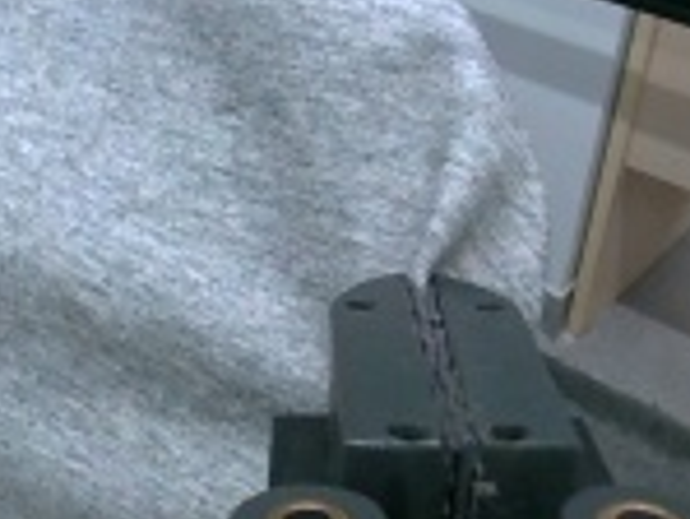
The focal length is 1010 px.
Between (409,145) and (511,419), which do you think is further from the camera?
(409,145)

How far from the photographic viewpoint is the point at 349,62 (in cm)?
16.1

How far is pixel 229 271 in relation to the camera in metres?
0.157

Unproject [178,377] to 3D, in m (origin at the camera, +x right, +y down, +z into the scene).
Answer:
(-0.026, 0.018, 0.154)

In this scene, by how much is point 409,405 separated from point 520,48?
4.729 feet

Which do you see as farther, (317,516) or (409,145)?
(409,145)

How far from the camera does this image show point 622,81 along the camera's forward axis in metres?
1.400

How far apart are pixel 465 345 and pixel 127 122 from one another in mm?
89

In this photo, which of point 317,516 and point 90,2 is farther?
point 90,2

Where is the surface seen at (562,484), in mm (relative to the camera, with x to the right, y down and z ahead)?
(17, 18, 81)

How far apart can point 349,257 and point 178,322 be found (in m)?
0.028

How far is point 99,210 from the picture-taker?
0.163 meters

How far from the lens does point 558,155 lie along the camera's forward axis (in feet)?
4.946

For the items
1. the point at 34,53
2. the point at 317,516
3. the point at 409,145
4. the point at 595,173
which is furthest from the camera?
the point at 595,173

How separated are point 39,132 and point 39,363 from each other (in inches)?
1.55

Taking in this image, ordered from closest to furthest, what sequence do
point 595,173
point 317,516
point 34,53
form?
point 317,516
point 34,53
point 595,173

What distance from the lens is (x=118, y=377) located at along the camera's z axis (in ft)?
0.516

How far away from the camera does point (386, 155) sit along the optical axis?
0.506 feet

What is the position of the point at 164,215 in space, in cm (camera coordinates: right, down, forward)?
(-2.9, -0.7, 16.3)

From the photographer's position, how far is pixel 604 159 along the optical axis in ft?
4.818

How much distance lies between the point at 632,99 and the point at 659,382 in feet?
1.454

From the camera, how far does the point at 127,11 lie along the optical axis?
0.176 metres
